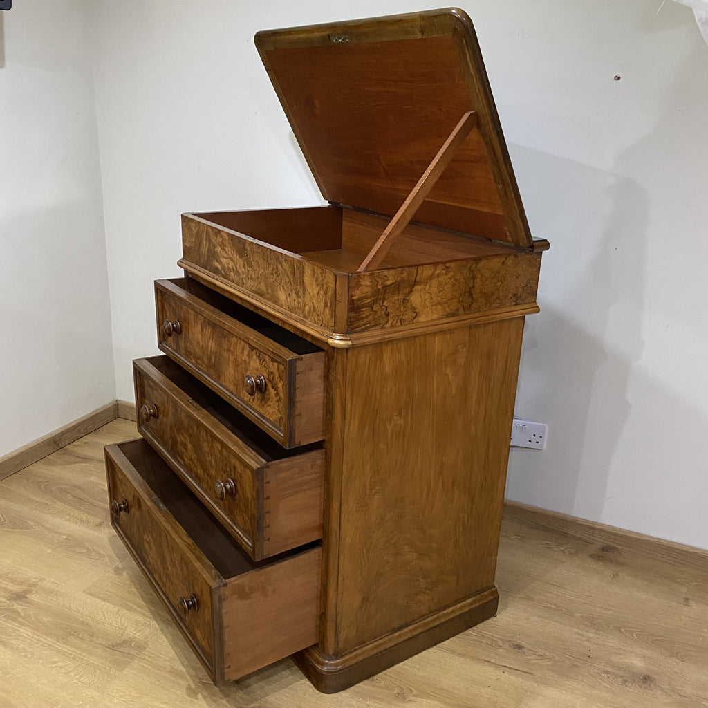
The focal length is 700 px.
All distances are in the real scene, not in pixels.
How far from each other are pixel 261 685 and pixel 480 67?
44.1 inches

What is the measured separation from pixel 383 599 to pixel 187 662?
395 millimetres

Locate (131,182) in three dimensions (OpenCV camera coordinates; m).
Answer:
(-0.67, -0.51, 2.10)

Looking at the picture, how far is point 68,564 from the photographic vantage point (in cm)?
161

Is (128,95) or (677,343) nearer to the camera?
(677,343)

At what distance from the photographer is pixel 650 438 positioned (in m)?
1.63

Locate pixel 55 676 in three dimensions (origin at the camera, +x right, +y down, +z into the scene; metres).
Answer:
(-0.55, 0.59, 1.29)

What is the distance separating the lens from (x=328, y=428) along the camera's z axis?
1.13m

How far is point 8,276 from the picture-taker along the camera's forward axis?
188 cm

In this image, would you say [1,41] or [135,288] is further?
[135,288]

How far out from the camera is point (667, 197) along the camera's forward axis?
4.84ft

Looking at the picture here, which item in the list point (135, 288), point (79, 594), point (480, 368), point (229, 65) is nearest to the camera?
point (480, 368)

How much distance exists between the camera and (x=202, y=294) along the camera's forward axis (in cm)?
150

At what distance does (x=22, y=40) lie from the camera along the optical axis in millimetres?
1807

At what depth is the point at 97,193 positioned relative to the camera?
2137 millimetres

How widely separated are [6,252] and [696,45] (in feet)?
5.55

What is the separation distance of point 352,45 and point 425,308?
1.54ft

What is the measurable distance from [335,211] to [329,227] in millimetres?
41

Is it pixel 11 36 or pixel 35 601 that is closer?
pixel 35 601

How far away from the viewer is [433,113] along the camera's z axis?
118 centimetres

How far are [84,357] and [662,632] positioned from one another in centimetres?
175

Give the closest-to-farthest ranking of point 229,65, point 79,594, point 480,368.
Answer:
1. point 480,368
2. point 79,594
3. point 229,65

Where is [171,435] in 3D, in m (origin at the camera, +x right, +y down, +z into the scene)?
(-0.36, 0.16, 1.40)
